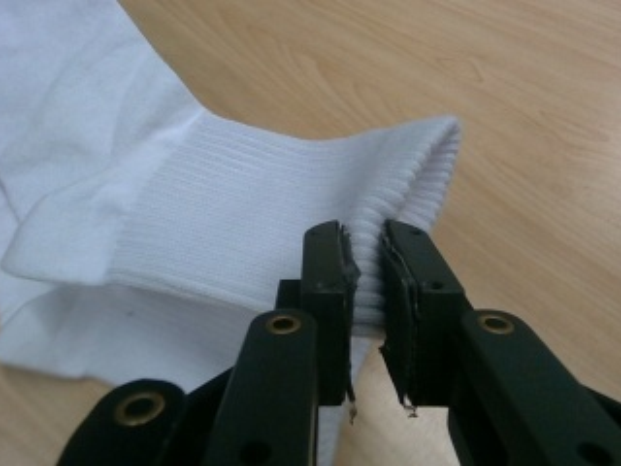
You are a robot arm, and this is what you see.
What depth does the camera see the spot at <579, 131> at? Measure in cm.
21.9 cm
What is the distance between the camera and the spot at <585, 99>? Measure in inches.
9.1 in
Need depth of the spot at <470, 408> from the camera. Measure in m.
0.068 m
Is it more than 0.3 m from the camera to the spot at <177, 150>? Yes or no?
no
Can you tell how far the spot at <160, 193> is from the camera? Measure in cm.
14.2 cm
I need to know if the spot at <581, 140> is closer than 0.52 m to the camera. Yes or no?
yes
